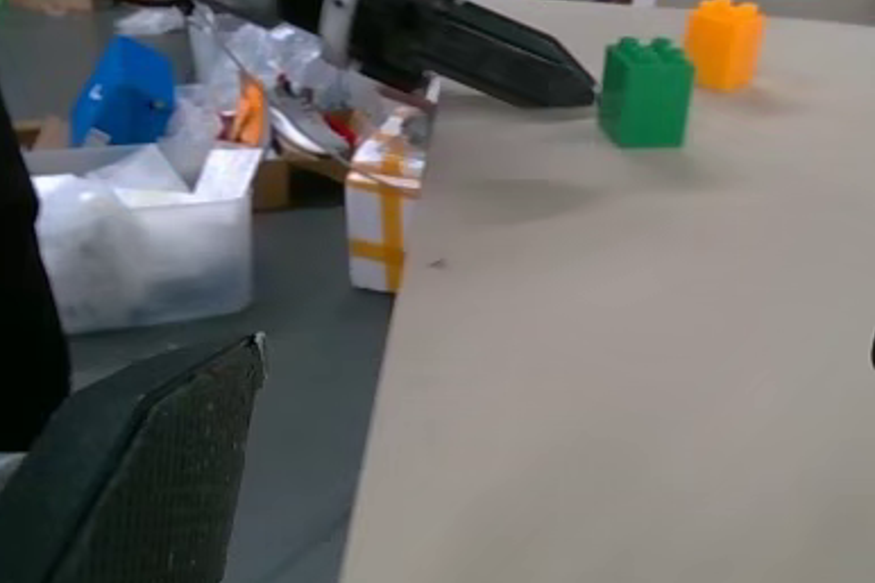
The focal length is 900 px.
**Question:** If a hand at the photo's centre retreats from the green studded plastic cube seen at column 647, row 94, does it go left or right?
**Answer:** Left.

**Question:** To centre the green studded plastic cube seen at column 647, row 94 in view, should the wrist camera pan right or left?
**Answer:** Right.

